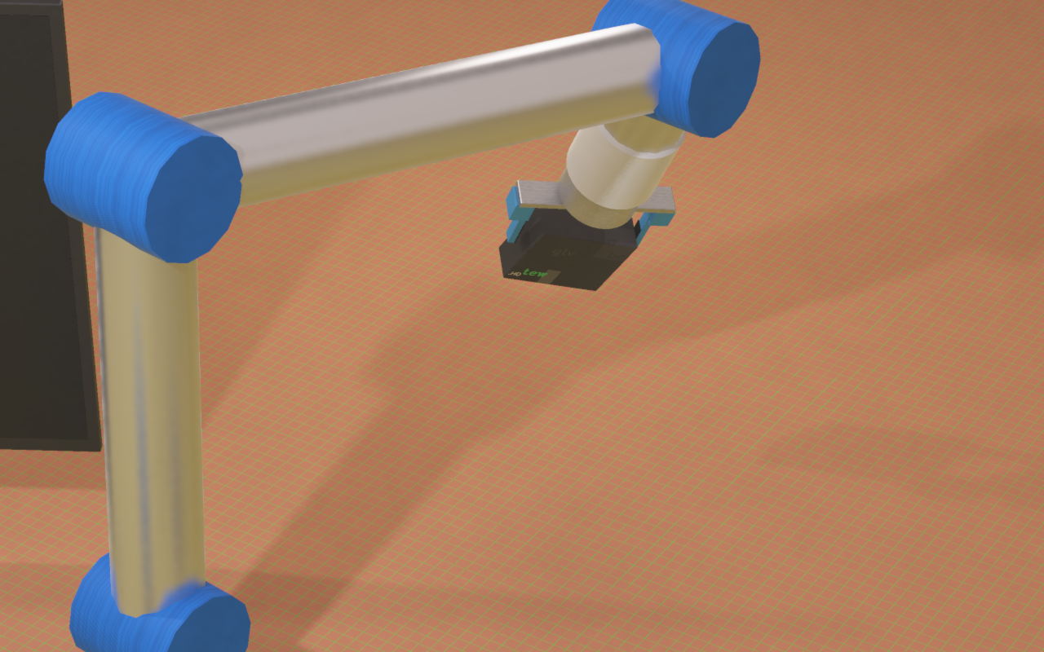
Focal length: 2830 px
The estimated depth of the spot at pixel (102, 596) from the camera is 198 centimetres.
Looking through the camera, the box @ (566, 251) is about 223 centimetres away.
When the spot at pixel (942, 512) and the spot at pixel (778, 122) are compared by camera distance, the farther is the spot at pixel (778, 122).
